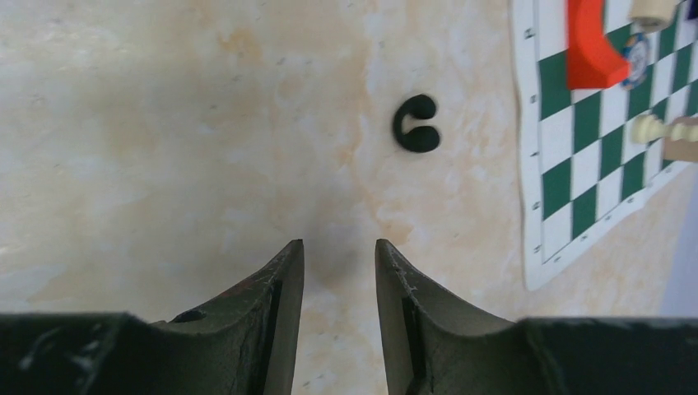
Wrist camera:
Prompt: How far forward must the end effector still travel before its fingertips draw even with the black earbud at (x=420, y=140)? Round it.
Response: Looks like 2 in.

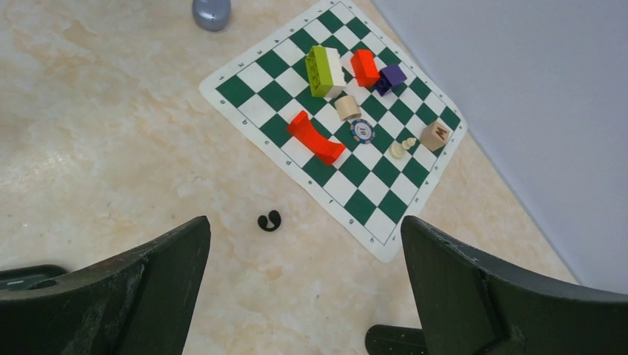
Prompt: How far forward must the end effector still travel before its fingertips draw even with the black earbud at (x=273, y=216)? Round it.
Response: Looks like 5 in.

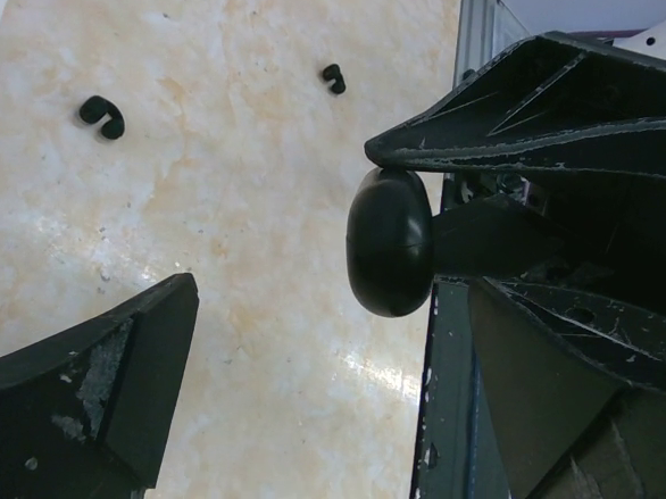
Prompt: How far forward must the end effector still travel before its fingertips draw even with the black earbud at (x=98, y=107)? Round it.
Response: Looks like 6 in.

